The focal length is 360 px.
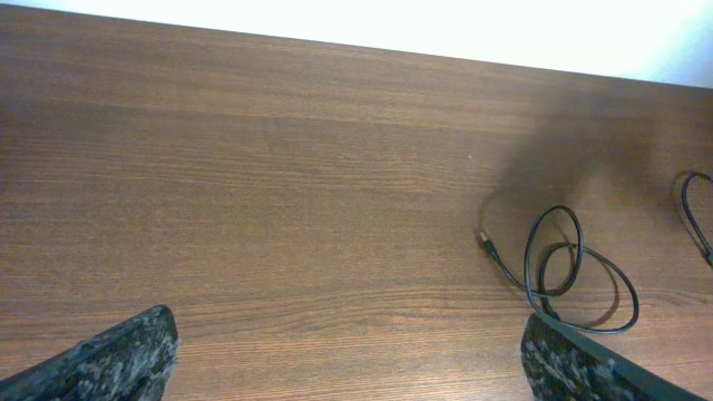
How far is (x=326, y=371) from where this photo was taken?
0.378 metres

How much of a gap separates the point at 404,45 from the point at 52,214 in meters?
0.521

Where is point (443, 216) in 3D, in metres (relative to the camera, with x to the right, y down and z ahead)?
(0.116, 0.021, 0.484)

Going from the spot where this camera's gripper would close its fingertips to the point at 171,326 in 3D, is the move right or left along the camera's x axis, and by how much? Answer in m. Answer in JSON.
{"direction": "left", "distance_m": 0.046}

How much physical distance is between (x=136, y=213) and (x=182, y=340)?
0.489 ft

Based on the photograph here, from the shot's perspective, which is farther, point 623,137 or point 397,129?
point 623,137

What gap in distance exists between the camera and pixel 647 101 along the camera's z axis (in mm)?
683

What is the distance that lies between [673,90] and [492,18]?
461 millimetres

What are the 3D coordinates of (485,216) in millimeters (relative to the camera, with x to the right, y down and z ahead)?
(176, 21, 498)

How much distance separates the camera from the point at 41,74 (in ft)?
1.441

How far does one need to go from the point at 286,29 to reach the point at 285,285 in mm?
377

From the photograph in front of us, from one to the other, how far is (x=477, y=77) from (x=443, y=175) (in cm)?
21.2

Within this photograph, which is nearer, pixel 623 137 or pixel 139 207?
pixel 139 207

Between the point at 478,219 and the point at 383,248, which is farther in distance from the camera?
the point at 478,219

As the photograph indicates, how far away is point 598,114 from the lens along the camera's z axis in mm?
638

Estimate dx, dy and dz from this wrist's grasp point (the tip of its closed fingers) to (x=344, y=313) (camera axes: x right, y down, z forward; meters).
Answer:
(-0.013, 0.092, 0.310)

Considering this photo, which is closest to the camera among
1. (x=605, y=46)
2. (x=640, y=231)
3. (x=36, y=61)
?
(x=36, y=61)

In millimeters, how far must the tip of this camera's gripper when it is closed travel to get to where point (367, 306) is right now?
330

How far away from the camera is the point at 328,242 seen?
0.434 meters

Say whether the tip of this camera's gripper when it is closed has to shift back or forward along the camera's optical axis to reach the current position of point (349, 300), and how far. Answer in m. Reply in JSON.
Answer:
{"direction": "forward", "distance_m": 0.317}

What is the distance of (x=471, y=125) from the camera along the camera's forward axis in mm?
559

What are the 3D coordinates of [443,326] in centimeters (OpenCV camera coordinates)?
(10.2, 14.8, 42.4)

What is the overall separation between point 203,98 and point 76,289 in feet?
0.865

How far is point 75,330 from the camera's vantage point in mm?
343

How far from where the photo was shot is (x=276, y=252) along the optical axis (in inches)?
16.37

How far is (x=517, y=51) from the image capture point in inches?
24.17

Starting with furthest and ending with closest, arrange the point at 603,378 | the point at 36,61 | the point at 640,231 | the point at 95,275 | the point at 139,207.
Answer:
the point at 640,231 > the point at 36,61 > the point at 139,207 > the point at 95,275 > the point at 603,378
